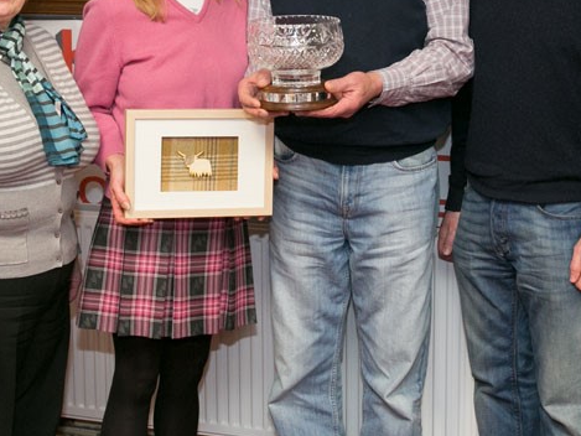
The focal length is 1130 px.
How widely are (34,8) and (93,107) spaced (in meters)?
0.96

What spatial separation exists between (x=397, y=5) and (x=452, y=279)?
93cm

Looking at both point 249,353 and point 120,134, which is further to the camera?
point 249,353

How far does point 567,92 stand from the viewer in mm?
2653

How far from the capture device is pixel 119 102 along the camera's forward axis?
2.77 m

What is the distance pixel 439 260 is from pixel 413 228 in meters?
0.52

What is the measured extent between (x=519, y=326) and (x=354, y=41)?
0.85 m

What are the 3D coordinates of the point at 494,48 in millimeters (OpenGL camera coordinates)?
(493, 408, -2722)

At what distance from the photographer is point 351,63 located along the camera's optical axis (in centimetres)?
274

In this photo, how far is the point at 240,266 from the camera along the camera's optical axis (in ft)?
9.54

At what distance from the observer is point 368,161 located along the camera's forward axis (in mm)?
2791

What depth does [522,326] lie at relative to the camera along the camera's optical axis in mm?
2934

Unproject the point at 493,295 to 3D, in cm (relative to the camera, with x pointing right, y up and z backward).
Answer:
(52, -19, -292)

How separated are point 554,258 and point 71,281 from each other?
45.6 inches

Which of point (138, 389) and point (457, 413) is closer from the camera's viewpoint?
point (138, 389)

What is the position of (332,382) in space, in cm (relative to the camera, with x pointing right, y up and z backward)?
(11, -43, -304)

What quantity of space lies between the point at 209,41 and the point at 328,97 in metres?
0.37

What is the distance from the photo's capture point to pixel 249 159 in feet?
8.91

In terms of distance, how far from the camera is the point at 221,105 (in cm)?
278

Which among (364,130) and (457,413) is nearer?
(364,130)

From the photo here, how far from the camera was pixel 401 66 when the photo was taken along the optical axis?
2657mm
